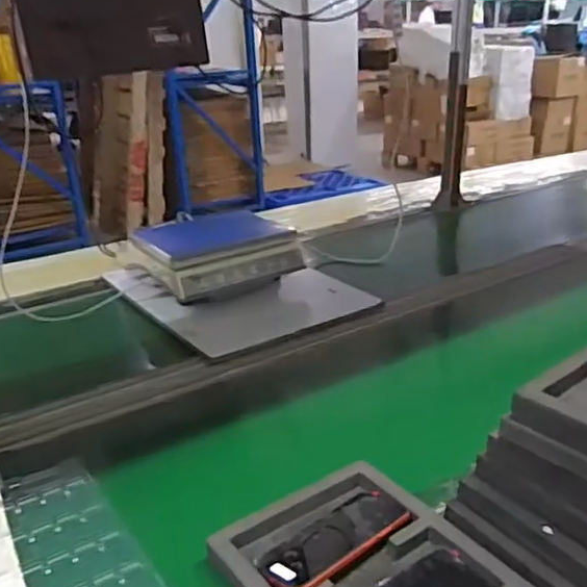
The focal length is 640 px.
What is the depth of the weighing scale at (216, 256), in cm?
142.4
